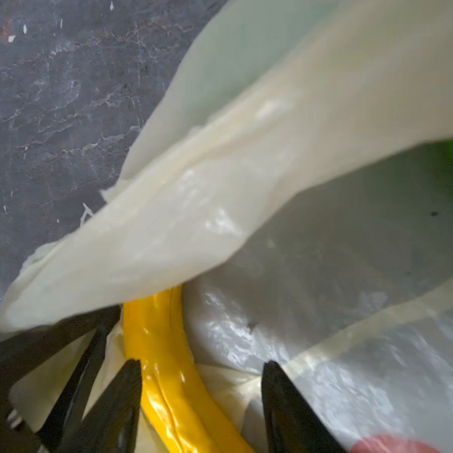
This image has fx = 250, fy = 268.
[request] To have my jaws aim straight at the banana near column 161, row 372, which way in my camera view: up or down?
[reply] Down.
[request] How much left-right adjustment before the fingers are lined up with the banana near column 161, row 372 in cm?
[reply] Left 2 centimeters.
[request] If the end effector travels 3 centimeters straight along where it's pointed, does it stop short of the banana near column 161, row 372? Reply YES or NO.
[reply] NO.
